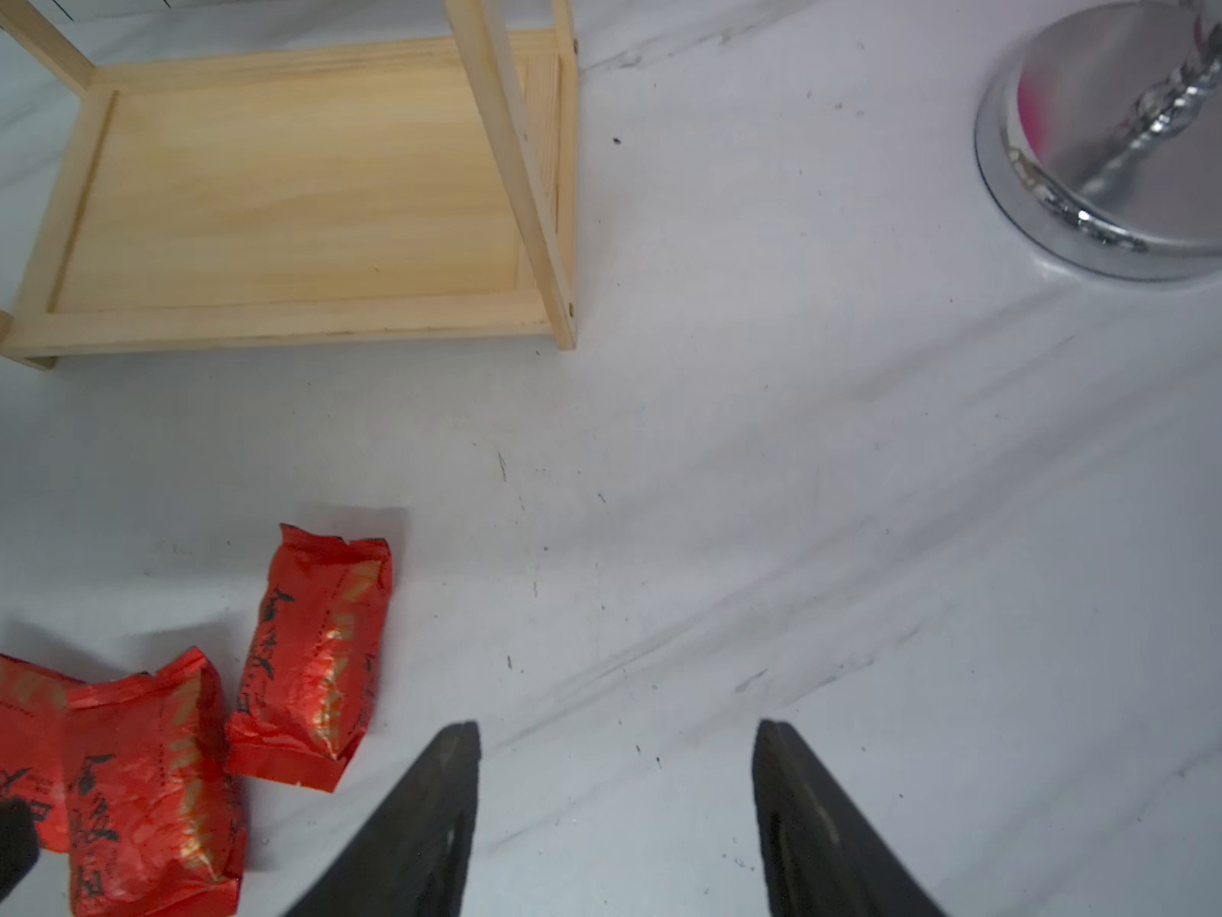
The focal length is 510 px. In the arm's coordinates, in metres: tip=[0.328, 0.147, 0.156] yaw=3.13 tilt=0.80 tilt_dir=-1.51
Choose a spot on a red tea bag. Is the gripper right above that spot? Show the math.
Red tea bag: at (159, 835)
Where the gripper would land: (641, 695)
Error right in the image ≈ -0.184 m
Error up in the image ≈ -0.048 m
Image right, in the arm's axes = (cos(yaw), sin(yaw)) = (cos(3.13), sin(3.13)) = (-1.000, 0.012)
Image up, in the arm's axes = (-sin(yaw), cos(yaw)) = (-0.012, -1.000)
Move = error right × image right + error up × image up = -0.184 × (-1.000, 0.012) + (-0.048) × (-0.012, -1.000) = (0.185, 0.046) m
Target = tip + move = (0.328, 0.147) + (0.185, 0.046) = (0.513, 0.193) m
Length of the move = √(0.185² + 0.046²) = 0.191 m
Lined up (within 0.02 m)? 0.191 ≥ 0.02, so no
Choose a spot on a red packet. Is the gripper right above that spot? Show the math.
Red packet: at (307, 695)
Where the gripper would land: (641, 695)
Error right in the image ≈ -0.134 m
Error up in the image ≈ -0.001 m
Image right, in the arm's axes = (cos(yaw), sin(yaw)) = (cos(3.13), sin(3.13)) = (-1.000, 0.012)
Image up, in the arm's axes = (-sin(yaw), cos(yaw)) = (-0.012, -1.000)
Move = error right × image right + error up × image up = -0.134 × (-1.000, 0.012) + (-0.001) × (-0.012, -1.000) = (0.134, -0.001) m
Target = tip + move = (0.328, 0.147) + (0.134, -0.001) = (0.462, 0.146) m
Length of the move = √(0.134² + (-0.001)²) = 0.134 m
Lined up (within 0.02 m)? 0.134 ≥ 0.02, so no
